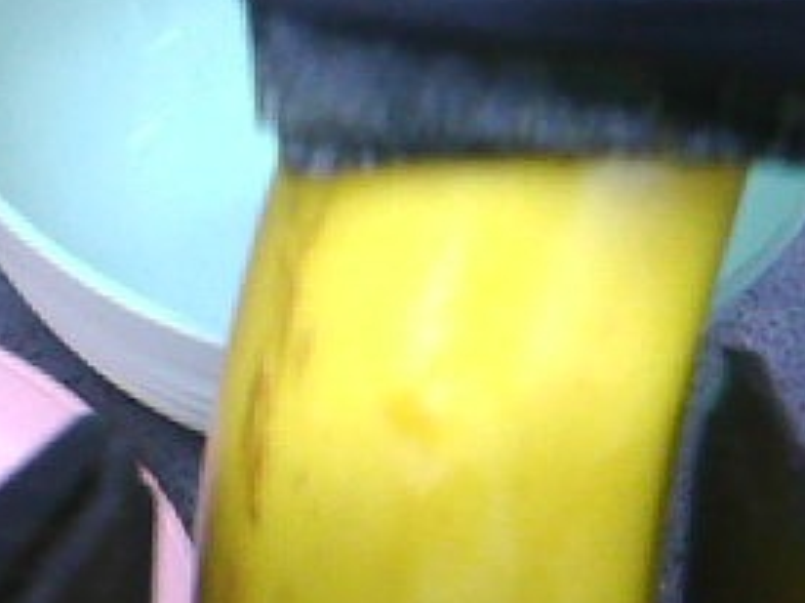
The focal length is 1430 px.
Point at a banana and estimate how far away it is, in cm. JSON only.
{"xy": [469, 335], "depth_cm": 10.2}
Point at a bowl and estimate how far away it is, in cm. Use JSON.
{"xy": [65, 13], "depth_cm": 35.1}
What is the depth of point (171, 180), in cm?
36.4
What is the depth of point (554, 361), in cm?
10.3
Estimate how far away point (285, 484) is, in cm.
10.6
